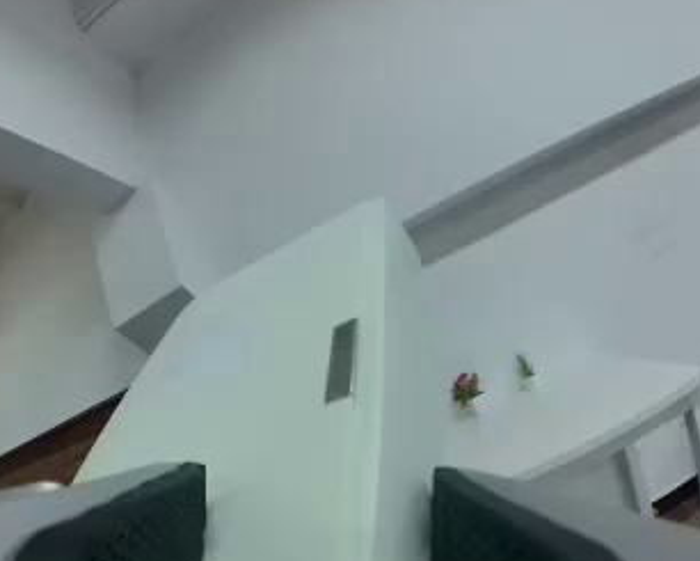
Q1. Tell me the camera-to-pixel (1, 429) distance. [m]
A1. 1.7 meters.

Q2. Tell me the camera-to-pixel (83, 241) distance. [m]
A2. 1.7 meters.

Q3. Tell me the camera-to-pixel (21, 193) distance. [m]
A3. 1.9 meters.

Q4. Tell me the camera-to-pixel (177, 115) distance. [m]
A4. 1.6 meters.

